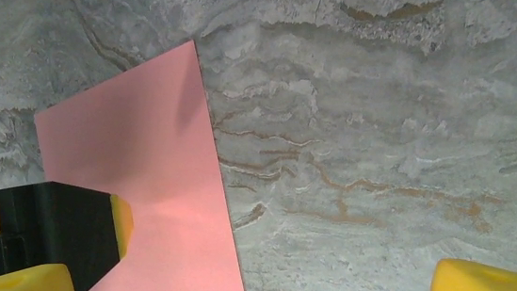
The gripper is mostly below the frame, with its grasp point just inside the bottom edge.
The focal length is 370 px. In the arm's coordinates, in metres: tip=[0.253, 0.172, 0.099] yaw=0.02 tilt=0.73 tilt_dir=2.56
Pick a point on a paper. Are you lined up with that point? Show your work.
Paper: at (133, 137)
Going straight down, the gripper lands at: (366, 210)
Error right in the image: about -0.154 m
Error up in the image: about 0.030 m
Image right, in the arm's axes = (cos(yaw), sin(yaw)) = (cos(0.02), sin(0.02)) = (1.000, 0.020)
Image up, in the arm's axes = (-sin(yaw), cos(yaw)) = (-0.020, 1.000)
Move = error right * image right + error up * image up = -0.154 * (1.000, 0.020) + 0.030 * (-0.020, 1.000) = (-0.155, 0.027) m
Target = tip + move = (0.253, 0.172) + (-0.155, 0.027) = (0.098, 0.199) m
Length of the move = sqrt((-0.155)^2 + 0.027^2) = 0.157 m
Lined up (within 0.02 m)? 0.157 >= 0.02, so no
